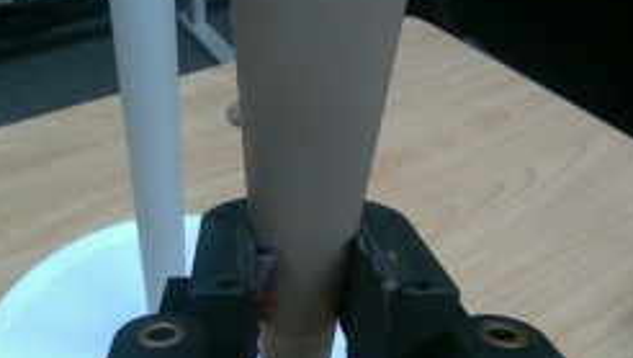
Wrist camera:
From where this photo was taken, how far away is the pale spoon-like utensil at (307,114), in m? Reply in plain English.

The z-distance from the camera to the pale spoon-like utensil at (307,114) is 0.08 meters.

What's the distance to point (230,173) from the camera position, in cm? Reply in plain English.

In camera coordinates, point (230,173) has a depth of 41 centimeters.

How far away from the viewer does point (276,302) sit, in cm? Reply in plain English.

The depth of point (276,302) is 10 centimeters.

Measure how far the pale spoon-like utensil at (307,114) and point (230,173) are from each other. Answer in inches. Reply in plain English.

From the pale spoon-like utensil at (307,114) to point (230,173) it is 13 inches.

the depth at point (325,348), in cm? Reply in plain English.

In this image, the depth of point (325,348) is roughly 11 centimeters.

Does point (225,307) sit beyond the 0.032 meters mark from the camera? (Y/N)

Y

